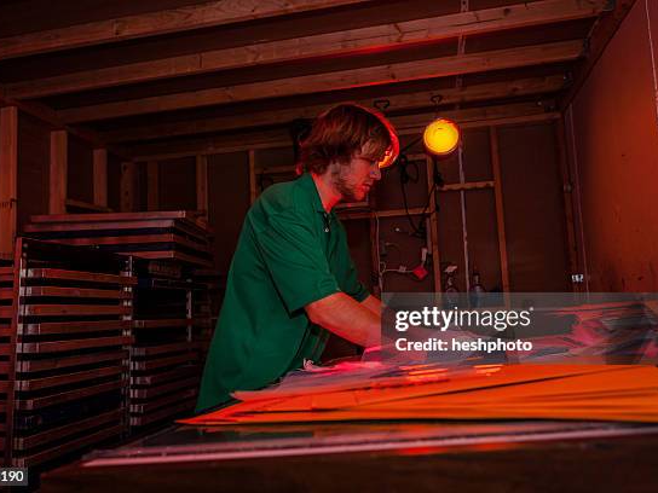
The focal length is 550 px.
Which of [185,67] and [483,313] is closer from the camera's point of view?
[483,313]

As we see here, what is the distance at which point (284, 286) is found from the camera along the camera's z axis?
1.19 m

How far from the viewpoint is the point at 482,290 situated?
197 inches

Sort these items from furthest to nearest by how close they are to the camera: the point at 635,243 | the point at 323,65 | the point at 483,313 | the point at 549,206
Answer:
the point at 549,206 > the point at 323,65 > the point at 635,243 > the point at 483,313

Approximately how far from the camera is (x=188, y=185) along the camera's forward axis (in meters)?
5.79

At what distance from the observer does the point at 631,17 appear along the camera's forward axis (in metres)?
3.11

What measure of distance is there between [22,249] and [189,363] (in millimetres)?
2110

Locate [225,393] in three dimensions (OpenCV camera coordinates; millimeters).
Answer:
(-254, 361, 1356)

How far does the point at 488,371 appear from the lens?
646 millimetres

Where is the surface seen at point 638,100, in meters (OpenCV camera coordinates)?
(1.71, -0.81, 3.11)

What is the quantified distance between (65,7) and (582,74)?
3529 mm

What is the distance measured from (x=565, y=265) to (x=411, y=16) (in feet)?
8.88

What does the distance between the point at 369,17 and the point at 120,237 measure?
2.30 metres

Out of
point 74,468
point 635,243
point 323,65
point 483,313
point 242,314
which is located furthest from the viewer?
point 323,65

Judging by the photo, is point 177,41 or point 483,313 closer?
point 483,313

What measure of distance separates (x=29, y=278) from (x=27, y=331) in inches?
9.9

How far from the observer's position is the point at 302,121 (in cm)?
482

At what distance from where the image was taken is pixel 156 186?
5.83m

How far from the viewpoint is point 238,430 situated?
0.50 metres

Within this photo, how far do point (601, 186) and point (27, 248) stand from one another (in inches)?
144

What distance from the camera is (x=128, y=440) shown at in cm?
52

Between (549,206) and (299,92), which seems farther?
(549,206)

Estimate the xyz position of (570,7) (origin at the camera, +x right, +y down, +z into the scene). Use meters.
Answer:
(1.44, -1.42, 3.34)
